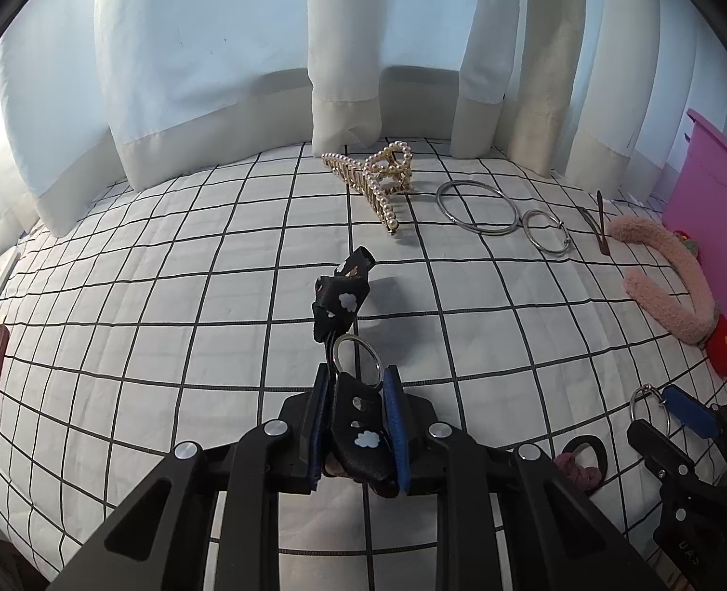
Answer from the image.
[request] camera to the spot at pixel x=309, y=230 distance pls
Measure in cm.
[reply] About 19.7 cm.
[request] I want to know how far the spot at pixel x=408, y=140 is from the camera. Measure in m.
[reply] About 0.297 m.
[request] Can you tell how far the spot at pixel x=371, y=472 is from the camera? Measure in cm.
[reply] About 7.3 cm.
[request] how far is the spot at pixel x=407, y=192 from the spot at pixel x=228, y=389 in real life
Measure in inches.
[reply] About 7.6 in.
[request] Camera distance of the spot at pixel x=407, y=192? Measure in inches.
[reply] About 9.0 in.
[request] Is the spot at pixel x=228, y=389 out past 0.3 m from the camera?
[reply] No.
